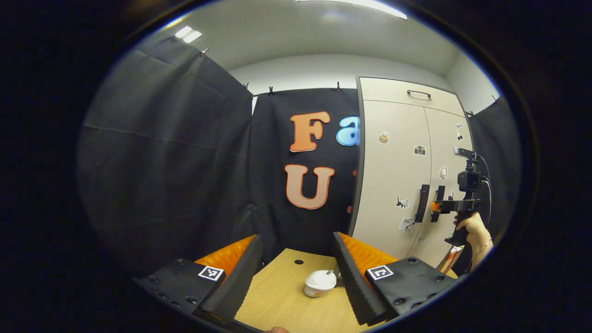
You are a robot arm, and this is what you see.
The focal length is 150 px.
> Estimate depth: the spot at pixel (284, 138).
108.9 centimetres
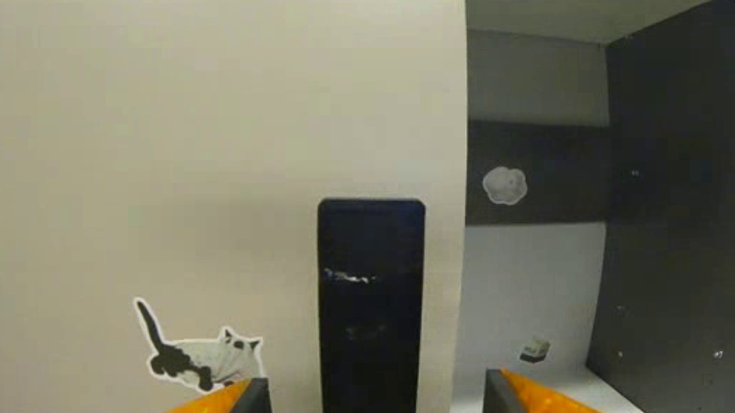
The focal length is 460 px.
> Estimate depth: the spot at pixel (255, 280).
16.0 centimetres
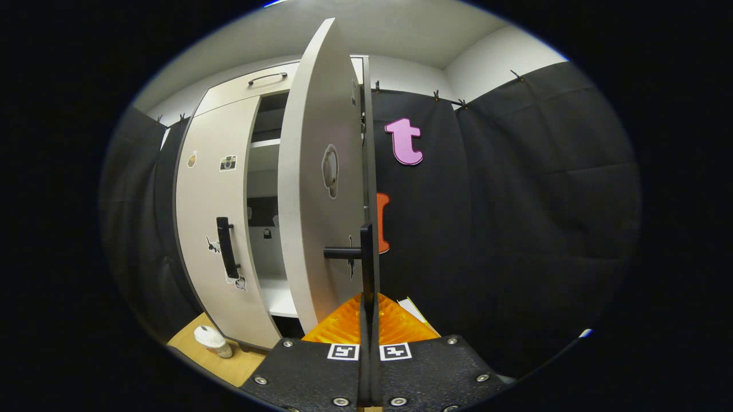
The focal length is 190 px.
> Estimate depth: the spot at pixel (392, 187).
61.4 centimetres
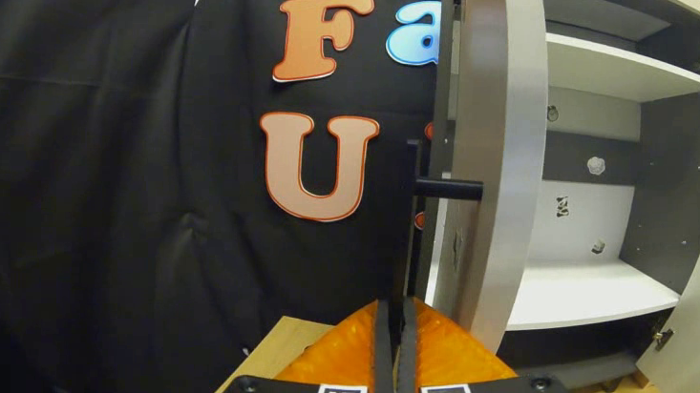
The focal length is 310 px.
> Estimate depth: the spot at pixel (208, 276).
89.1 centimetres
